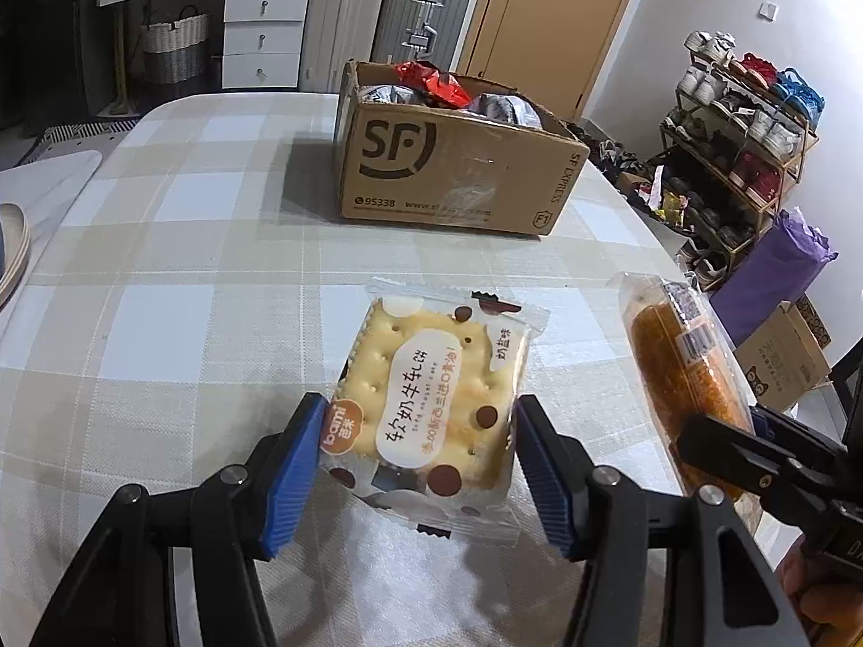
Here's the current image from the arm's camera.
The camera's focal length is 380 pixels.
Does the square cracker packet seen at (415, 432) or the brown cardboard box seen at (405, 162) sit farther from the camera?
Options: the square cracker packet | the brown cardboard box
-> the brown cardboard box
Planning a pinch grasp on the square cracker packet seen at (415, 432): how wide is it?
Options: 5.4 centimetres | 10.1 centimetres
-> 5.4 centimetres
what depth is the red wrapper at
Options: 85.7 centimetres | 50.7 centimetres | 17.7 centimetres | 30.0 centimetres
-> 30.0 centimetres
